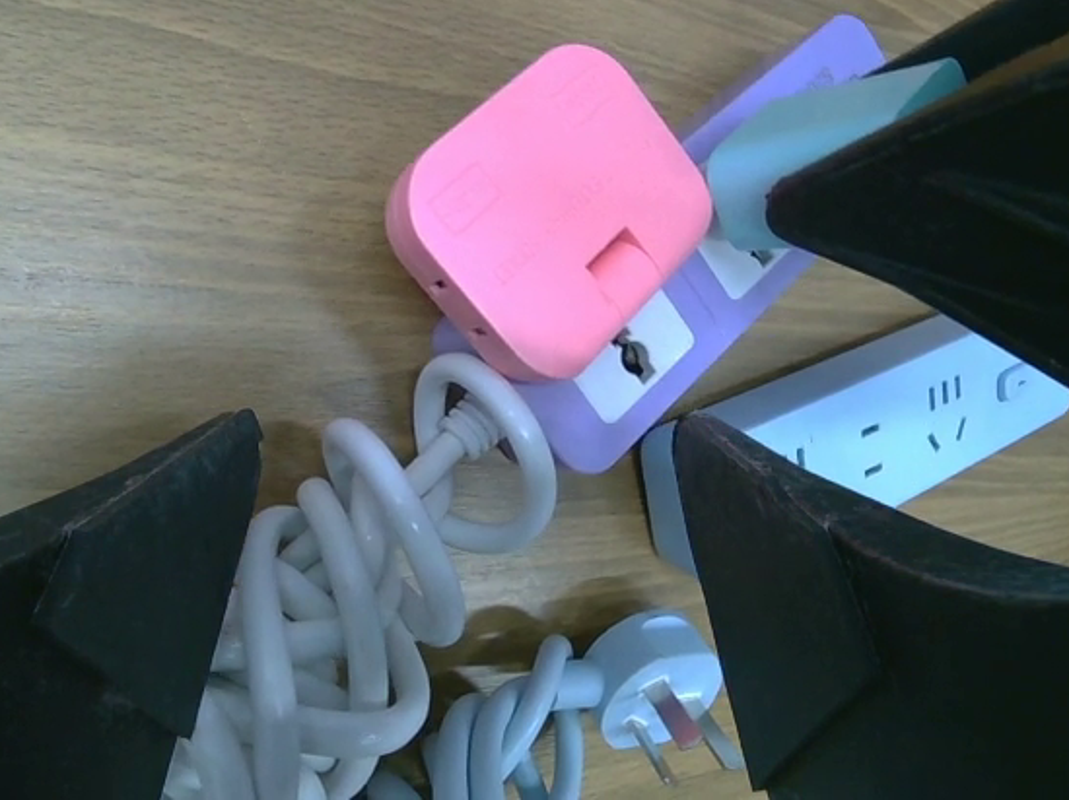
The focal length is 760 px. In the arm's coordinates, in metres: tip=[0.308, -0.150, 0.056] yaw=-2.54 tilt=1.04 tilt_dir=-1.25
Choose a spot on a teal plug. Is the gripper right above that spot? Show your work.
Teal plug: at (803, 140)
Where the gripper would land: (431, 425)
Offset right in the image ≈ 0.064 m
Offset up in the image ≈ 0.058 m
Image right, in the arm's axes = (cos(yaw), sin(yaw)) = (cos(-2.54), sin(-2.54)) = (-0.824, -0.566)
Image up, in the arm's axes = (-sin(yaw), cos(yaw)) = (0.566, -0.824)
Move = offset right · image right + offset up · image up = 0.064 · (-0.824, -0.566) + 0.058 · (0.566, -0.824) = (-0.020, -0.084) m
Goal = tip + move = (0.308, -0.150) + (-0.020, -0.084) = (0.288, -0.234) m
Distance to move = √((-0.020)² + (-0.084)²) = 0.086 m
Lined up (within 0.02 m)? 0.086 ≥ 0.02, so no
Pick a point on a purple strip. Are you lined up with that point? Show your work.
Purple strip: at (619, 432)
Where the gripper would land: (431, 425)
Offset right in the image ≈ 0.044 m
Offset up in the image ≈ -0.002 m
Image right, in the arm's axes = (cos(yaw), sin(yaw)) = (cos(-2.54), sin(-2.54)) = (-0.824, -0.566)
Image up, in the arm's axes = (-sin(yaw), cos(yaw)) = (0.566, -0.824)
Move = offset right · image right + offset up · image up = 0.044 · (-0.824, -0.566) + (-0.002) · (0.566, -0.824) = (-0.037, -0.023) m
Goal = tip + move = (0.308, -0.150) + (-0.037, -0.023) = (0.271, -0.173) m
Distance to move = √((-0.037)² + (-0.023)²) = 0.044 m
Lined up (within 0.02 m)? 0.044 ≥ 0.02, so no
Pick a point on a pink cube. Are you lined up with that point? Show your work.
Pink cube: at (541, 208)
Where the gripper would land: (431, 425)
Offset right in the image ≈ 0.014 m
Offset up in the image ≈ 0.044 m
Image right, in the arm's axes = (cos(yaw), sin(yaw)) = (cos(-2.54), sin(-2.54)) = (-0.824, -0.566)
Image up, in the arm's axes = (-sin(yaw), cos(yaw)) = (0.566, -0.824)
Move = offset right · image right + offset up · image up = 0.014 · (-0.824, -0.566) + 0.044 · (0.566, -0.824) = (0.013, -0.044) m
Goal = tip + move = (0.308, -0.150) + (0.013, -0.044) = (0.321, -0.194) m
Distance to move = √(0.013² + (-0.044)²) = 0.046 m
Lined up (within 0.02 m)? 0.046 ≥ 0.02, so no
